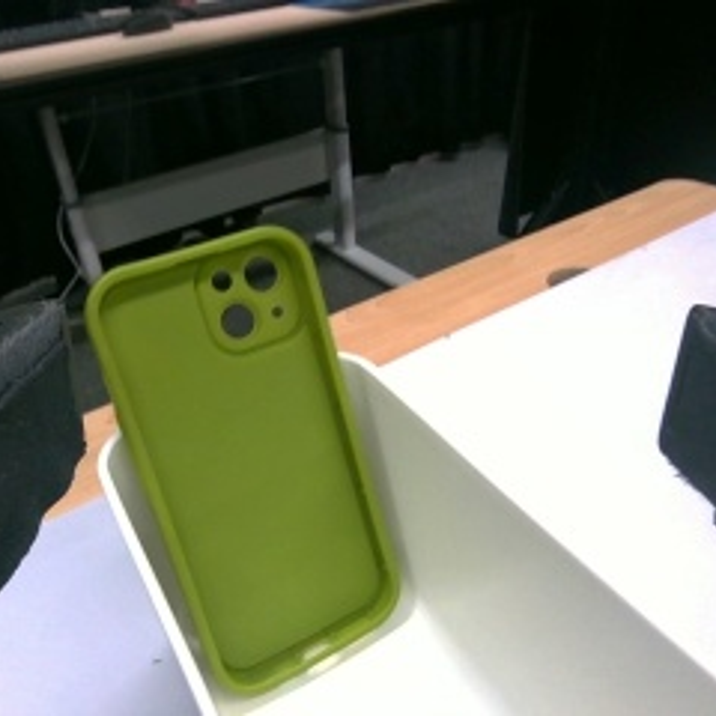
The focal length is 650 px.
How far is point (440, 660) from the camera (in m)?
0.23
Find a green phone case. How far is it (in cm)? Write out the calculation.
Position in the image: (207, 326)
Opposite edges: (186, 248), (309, 666)
Span in the image = √((309 − 186)² + (666 − 248)²) = 436 px
Physical span ≈ 15.3 cm
Distance = focal length × physical span ÷ span in the image = 650 × 15.3 ÷ 436 = 22.8 cm
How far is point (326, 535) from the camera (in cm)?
24.0
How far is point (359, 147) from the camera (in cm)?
239.2
